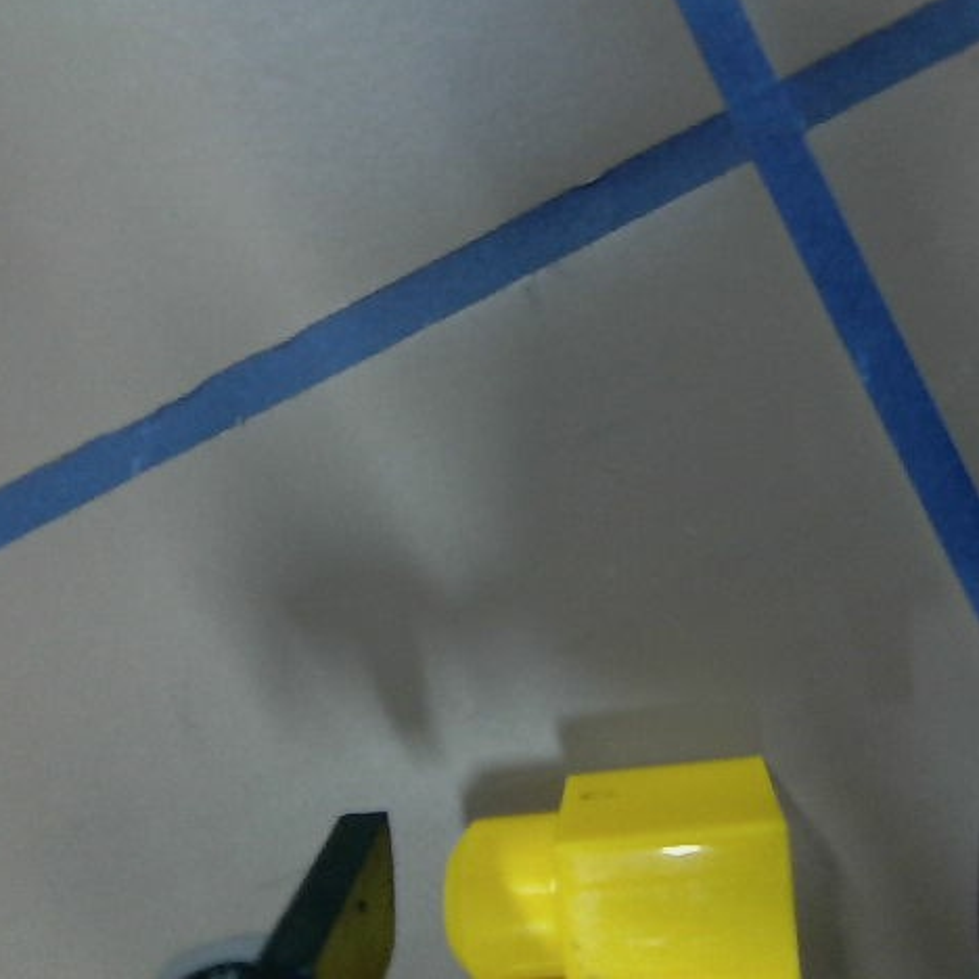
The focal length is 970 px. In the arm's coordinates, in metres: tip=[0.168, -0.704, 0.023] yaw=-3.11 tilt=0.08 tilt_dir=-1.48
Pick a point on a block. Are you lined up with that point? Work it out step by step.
Block: at (626, 875)
Where the gripper would land: (693, 828)
Error right in the picture ≈ -0.011 m
Error up in the picture ≈ -0.007 m
Picture right, in the arm's axes = (cos(yaw), sin(yaw)) = (cos(-3.11), sin(-3.11)) = (-1.000, -0.032)
Picture up, in the arm's axes = (-sin(yaw), cos(yaw)) = (0.032, -1.000)
Move = error right * picture right + error up * picture up = -0.011 * (-1.000, -0.032) + (-0.007) * (0.032, -1.000) = (0.011, 0.007) m
Target = tip + move = (0.168, -0.704) + (0.011, 0.007) = (0.179, -0.697) m
Length of the move = sqrt(0.011^2 + 0.007^2) = 0.013 m
Lined up (within 0.02 m)? 0.013 < 0.02, so yes
